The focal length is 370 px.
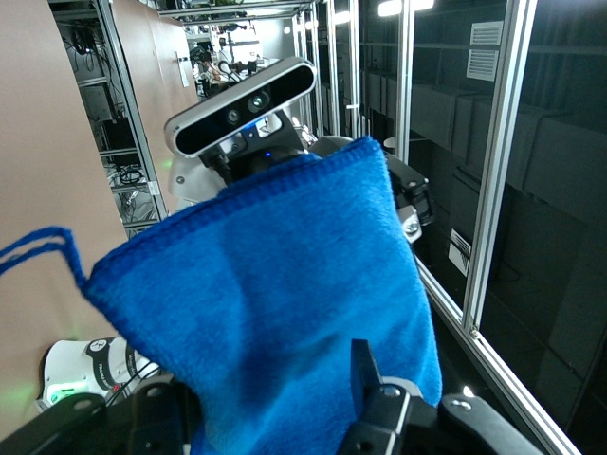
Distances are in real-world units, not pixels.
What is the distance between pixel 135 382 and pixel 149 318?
0.958 m

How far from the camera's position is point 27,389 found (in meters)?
0.784

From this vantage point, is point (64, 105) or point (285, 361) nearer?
point (285, 361)

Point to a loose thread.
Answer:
(39, 249)

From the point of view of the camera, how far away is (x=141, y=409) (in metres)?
0.105

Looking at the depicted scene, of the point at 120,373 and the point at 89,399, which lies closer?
the point at 89,399

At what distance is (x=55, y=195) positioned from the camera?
0.981 m

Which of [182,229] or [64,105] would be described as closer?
[182,229]

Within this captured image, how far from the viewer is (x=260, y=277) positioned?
125 mm

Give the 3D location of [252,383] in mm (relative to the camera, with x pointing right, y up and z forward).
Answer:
(-19, -54, 130)

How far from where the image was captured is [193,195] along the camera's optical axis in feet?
0.901

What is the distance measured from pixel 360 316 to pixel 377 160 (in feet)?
0.198

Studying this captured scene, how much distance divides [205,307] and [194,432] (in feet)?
0.152

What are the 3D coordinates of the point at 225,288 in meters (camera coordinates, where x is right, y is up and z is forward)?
(-0.026, -0.019, 0.120)

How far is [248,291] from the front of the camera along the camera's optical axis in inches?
4.92

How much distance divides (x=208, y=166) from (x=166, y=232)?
0.474 ft

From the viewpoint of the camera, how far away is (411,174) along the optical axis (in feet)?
0.973

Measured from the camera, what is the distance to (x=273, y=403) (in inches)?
5.20
